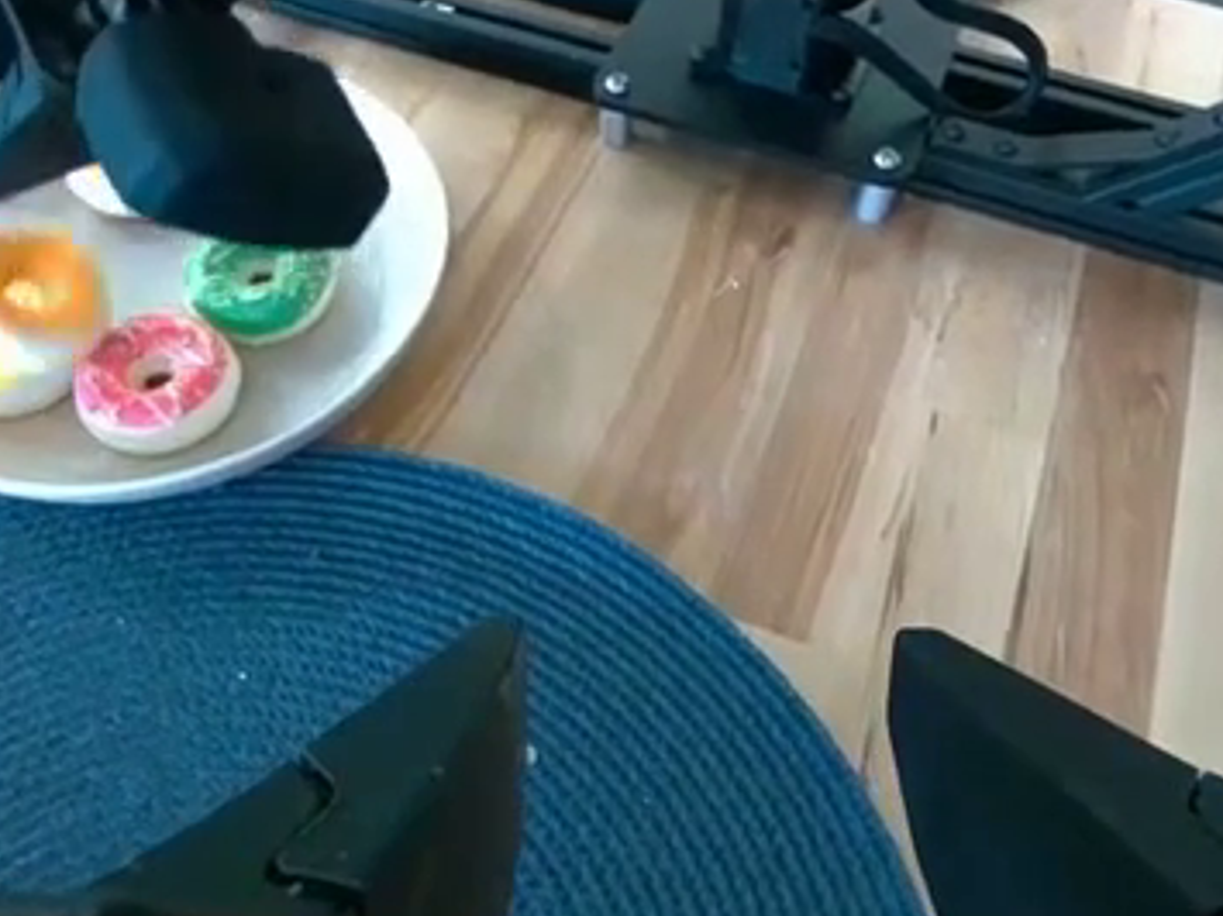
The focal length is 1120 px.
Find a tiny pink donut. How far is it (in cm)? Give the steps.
Location: (160, 370)
Edge pixels: (100, 441), (212, 329)
Apparent size = √((212 - 100)² + (441 - 329)²) = 158 px
Actual size ≈ 5.0 cm
Distance from the camera = focal length · actual size / apparent size = 1120 · 5.0 / 158 = 35.4 cm
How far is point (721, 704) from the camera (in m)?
0.321
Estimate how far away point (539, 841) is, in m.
0.295
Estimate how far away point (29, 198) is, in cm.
40.2
